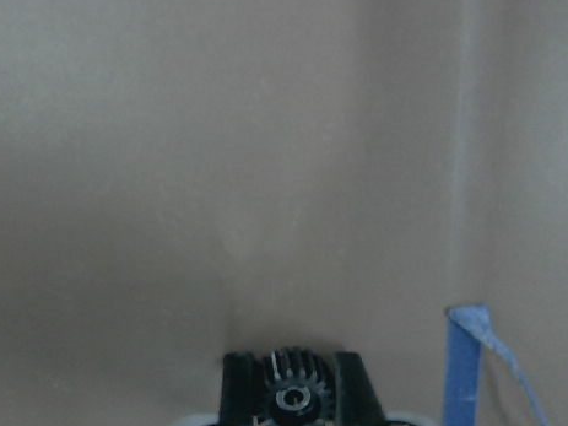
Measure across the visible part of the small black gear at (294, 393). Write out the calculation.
True size ≈ 1.7 cm
Edges: (263, 393), (333, 393)
Size in pixels = 333 - 263 = 70 px
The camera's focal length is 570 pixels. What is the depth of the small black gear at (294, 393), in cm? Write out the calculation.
Depth = focal length * true size / size in pixels = 570 * 1.7 / 70 = 13.8 cm
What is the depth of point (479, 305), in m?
0.155
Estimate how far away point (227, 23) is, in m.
0.128
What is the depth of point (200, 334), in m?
0.151
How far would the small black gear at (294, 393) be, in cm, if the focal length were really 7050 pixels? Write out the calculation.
Depth = focal length * true size / size in pixels = 7050 * 1.7 / 70 = 171.2 cm
